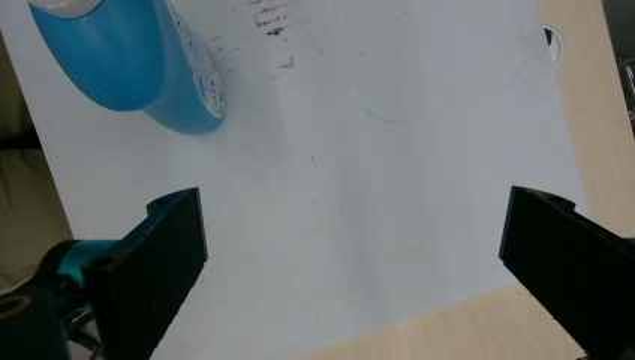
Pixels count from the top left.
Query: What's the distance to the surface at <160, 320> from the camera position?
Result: around 2.9 inches
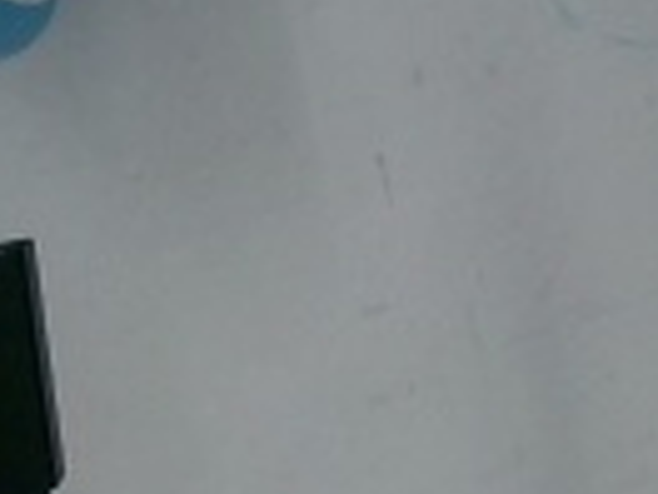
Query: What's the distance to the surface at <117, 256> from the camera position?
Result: around 12.9 inches
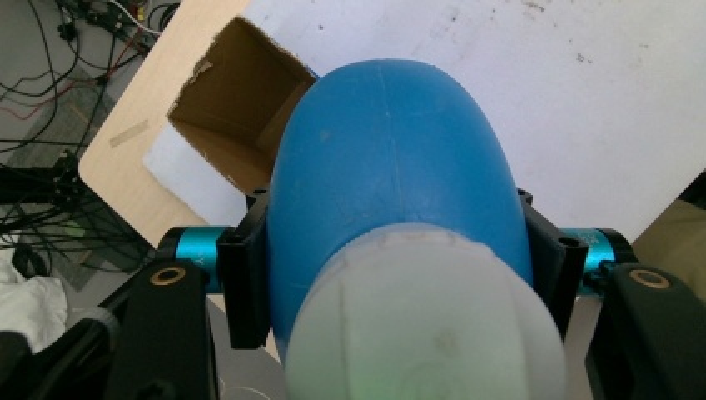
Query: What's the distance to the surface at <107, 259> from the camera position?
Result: around 49.2 inches
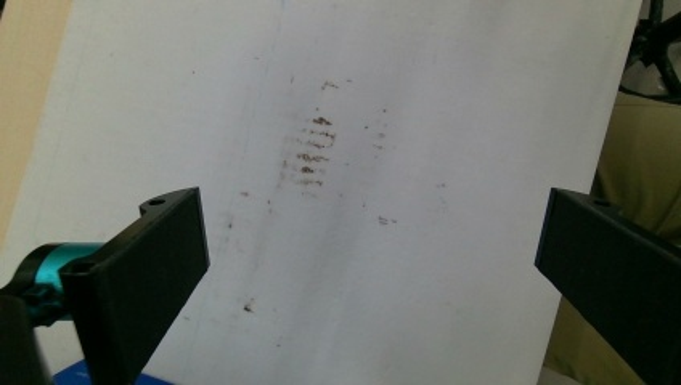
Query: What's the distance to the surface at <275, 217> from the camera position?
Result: around 12.3 inches
